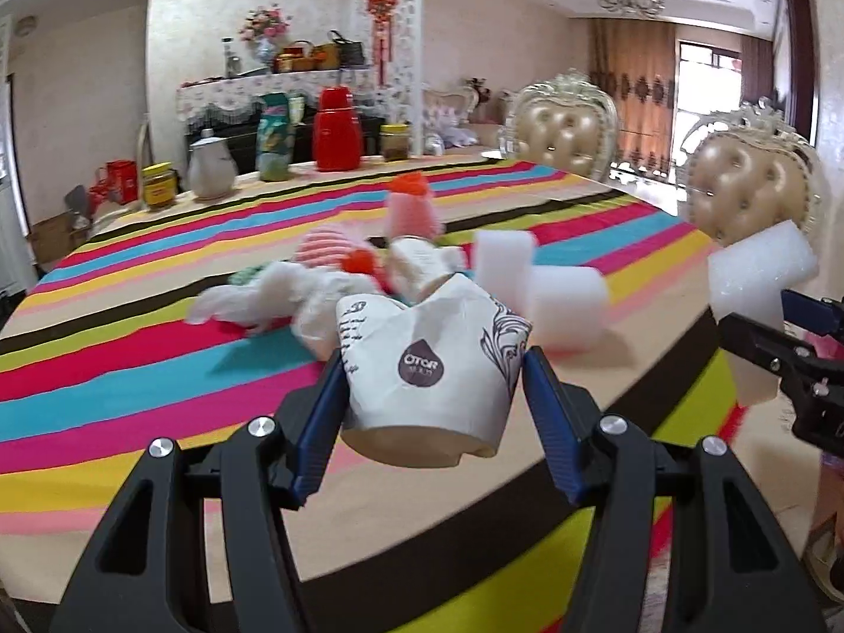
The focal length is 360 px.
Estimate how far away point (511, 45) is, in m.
3.97
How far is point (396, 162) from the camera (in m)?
1.02
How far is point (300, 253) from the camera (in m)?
0.34
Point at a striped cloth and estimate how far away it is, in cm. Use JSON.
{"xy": [467, 555], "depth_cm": 14.3}
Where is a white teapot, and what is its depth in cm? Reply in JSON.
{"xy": [211, 174], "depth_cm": 70.7}
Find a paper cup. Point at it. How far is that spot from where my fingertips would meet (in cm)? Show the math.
Where the fingertips would meet: pixel (439, 361), depth ≈ 13.1 cm
Paper cup: pixel (431, 372), depth ≈ 9.6 cm
Ahead = object depth - fingertip depth = 9.6 - 13.1 = -3.5 cm
Right of the fingertips ≈ -0.2 cm
Down from the fingertips ≈ -0.6 cm
Distance = √(ahead² + right² + down²) = √((-3.5)² + (-0.2)² + (-0.6)²) = 3.6 cm
